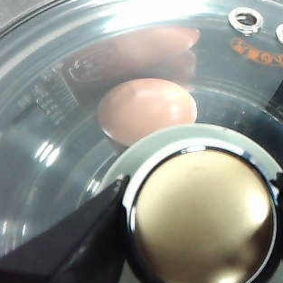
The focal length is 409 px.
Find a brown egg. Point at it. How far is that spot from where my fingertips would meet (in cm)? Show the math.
Where the fingertips would meet: at (201, 189), depth ≈ 13.3 cm
Brown egg: at (148, 109), depth ≈ 20.6 cm
Ahead = object depth − fingertip depth = 20.6 − 13.3 = 7.3 cm
Right of the fingertips ≈ -2.7 cm
Down from the fingertips ≈ -2.6 cm
Total distance = √(ahead² + right² + down²) = √(7.3² + (-2.7)² + (-2.6)²) = 8.2 cm
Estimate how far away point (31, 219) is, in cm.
20.8
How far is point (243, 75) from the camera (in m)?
0.211
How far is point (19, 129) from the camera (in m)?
0.197
